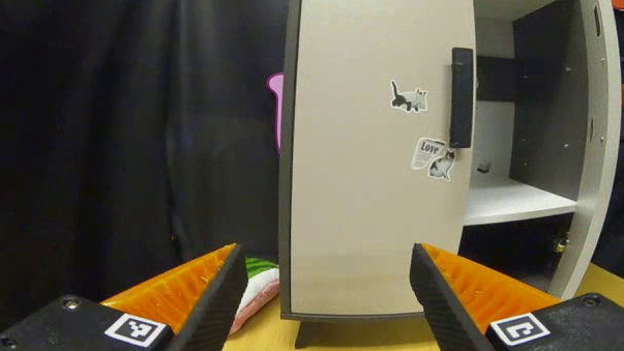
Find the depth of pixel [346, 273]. 49.6 centimetres.
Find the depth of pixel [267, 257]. 98.2 centimetres.
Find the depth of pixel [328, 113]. 41.9 centimetres.
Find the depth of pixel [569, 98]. 45.5 centimetres.
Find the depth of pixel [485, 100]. 68.1 centimetres.
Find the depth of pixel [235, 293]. 13.8 centimetres.
